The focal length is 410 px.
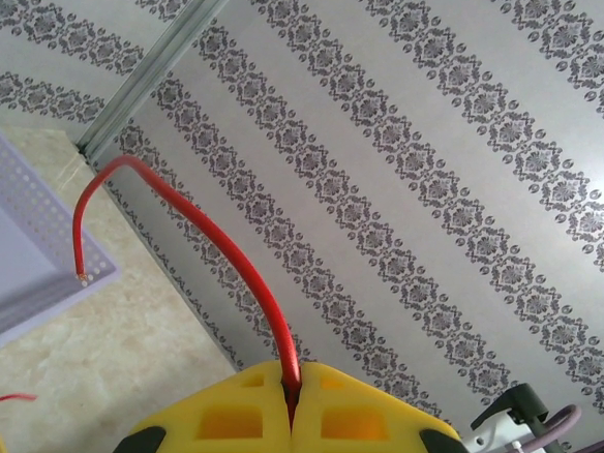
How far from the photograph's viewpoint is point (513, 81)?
2.056 feet

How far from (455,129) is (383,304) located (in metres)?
0.315

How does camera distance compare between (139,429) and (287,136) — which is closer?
(139,429)

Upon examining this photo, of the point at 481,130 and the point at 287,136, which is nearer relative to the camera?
the point at 481,130

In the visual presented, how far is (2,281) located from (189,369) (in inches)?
11.73

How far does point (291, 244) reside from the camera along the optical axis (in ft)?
2.500

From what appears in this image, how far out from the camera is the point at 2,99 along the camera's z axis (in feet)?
2.134

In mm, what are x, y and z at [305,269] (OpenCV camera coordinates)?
(7, 80, 757)

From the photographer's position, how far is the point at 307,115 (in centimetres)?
72.9

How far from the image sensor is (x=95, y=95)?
0.783 metres

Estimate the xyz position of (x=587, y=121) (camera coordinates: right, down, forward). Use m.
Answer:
(0.416, -0.153, 0.603)

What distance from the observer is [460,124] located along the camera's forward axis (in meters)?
0.655

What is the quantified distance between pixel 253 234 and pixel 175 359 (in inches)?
10.56

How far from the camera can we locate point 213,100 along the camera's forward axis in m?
0.784

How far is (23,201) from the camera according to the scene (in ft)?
1.841

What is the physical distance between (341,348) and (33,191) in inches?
22.08

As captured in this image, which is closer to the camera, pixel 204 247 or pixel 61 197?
pixel 61 197

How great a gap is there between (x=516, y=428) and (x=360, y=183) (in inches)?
18.07

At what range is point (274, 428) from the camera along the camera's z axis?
0.063 metres

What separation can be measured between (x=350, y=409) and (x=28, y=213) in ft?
2.088

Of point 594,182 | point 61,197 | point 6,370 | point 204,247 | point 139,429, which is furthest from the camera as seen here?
point 204,247

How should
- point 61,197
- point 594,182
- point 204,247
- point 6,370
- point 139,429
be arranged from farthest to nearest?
1. point 204,247
2. point 61,197
3. point 594,182
4. point 6,370
5. point 139,429

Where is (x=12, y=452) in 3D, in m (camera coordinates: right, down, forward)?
(-0.290, 0.227, 0.390)
